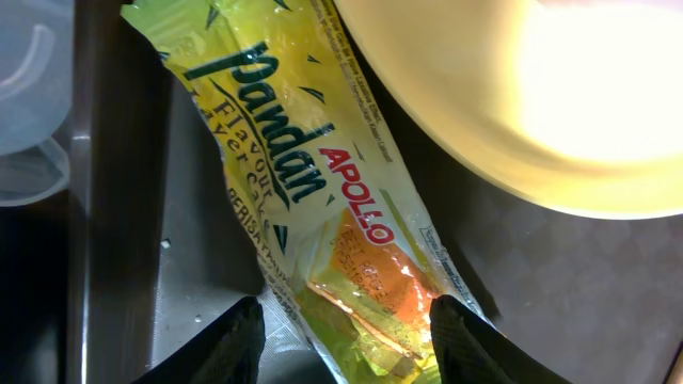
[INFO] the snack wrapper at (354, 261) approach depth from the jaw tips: 1.0 centimeters.
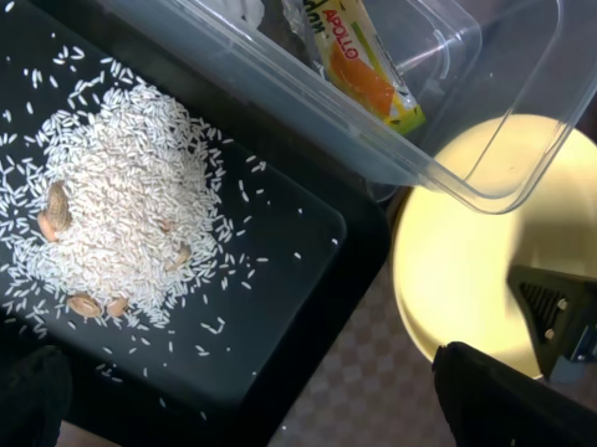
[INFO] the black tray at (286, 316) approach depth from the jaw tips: 14.3 centimeters.
